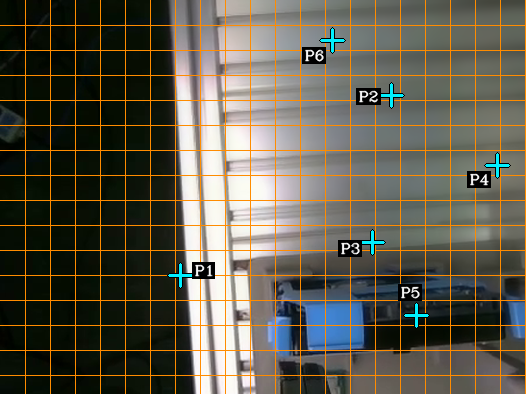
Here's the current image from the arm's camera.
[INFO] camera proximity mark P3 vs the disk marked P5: the disk marked P5
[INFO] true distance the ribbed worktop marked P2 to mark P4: 10.4 cm
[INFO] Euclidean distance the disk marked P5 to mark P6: 24.9 cm
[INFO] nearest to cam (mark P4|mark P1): mark P4
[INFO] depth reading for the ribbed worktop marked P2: 37.5 cm
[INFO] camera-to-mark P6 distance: 37.8 cm
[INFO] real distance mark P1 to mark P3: 89.9 cm
